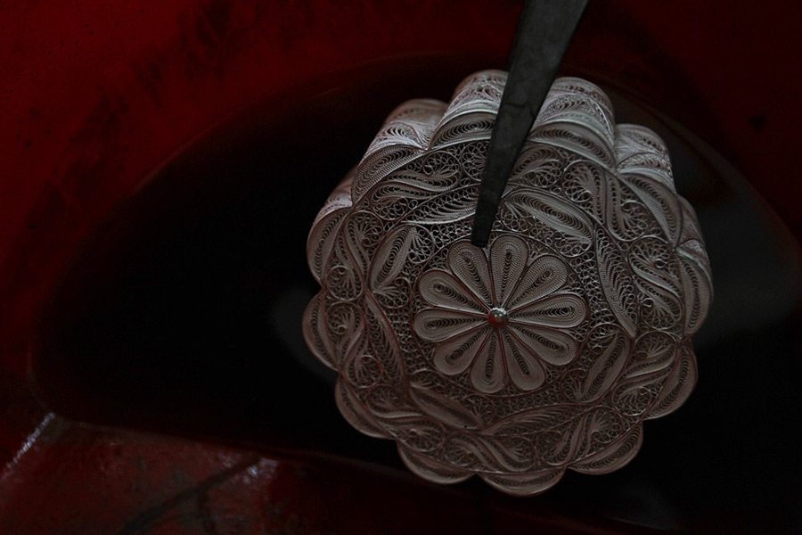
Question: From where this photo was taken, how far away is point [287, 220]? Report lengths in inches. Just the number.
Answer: 7.6

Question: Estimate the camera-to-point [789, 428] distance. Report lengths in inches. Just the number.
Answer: 7.0

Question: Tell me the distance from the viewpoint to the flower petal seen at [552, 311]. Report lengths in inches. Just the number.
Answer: 6.2

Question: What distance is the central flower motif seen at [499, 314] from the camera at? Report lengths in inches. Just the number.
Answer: 6.1

